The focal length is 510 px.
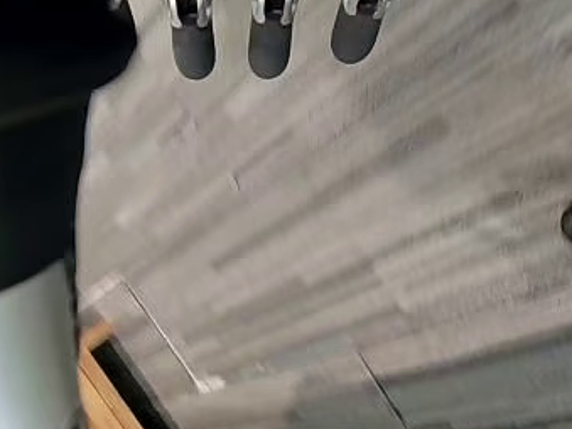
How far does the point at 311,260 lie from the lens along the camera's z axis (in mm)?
852

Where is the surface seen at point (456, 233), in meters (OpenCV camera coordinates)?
(0.228, 0.025, 0.714)

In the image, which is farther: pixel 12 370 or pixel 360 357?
pixel 360 357

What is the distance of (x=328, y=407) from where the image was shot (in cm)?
95.5

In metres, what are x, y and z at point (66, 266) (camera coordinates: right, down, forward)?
(-0.038, 0.009, 0.085)

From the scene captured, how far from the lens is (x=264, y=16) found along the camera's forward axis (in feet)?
0.563

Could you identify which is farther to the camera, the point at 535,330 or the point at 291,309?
the point at 291,309

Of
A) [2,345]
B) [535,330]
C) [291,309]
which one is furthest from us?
[291,309]

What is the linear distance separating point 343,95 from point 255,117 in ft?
0.507

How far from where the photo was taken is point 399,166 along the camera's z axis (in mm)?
717

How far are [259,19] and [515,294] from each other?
2.094ft

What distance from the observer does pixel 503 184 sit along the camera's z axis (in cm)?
66.1

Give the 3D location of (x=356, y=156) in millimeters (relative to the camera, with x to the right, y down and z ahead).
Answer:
(100, -84, 742)

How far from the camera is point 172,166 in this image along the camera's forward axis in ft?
3.063

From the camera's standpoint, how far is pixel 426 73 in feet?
2.160

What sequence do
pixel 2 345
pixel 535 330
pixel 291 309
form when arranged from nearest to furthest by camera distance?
pixel 2 345, pixel 535 330, pixel 291 309

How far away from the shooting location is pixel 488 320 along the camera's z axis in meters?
0.736

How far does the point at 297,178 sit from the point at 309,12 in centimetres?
24.6

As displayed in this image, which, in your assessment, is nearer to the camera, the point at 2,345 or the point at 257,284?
the point at 2,345

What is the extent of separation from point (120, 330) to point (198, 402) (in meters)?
0.252

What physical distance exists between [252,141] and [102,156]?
1.246ft

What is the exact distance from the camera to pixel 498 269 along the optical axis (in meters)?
0.702

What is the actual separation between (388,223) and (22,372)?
707mm
